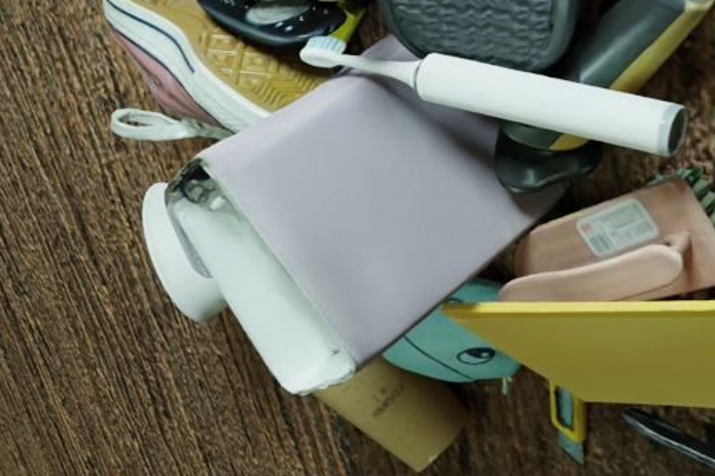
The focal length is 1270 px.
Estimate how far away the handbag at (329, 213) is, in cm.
73.2
